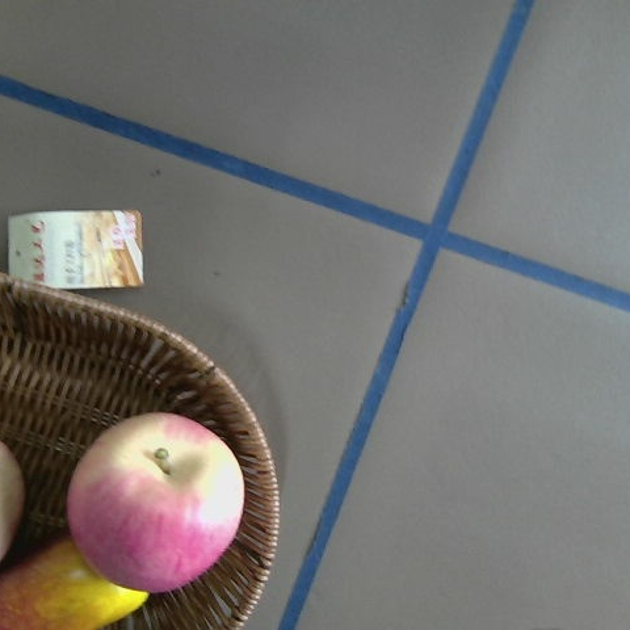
Operator: Picture the camera frozen in place: which way must the apple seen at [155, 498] move to reach the horizontal centre of the image?
Robot: right
Operator: Is the apple narrow enough for the fingers, given they open to 6.2 inches? Yes or no?
Robot: yes
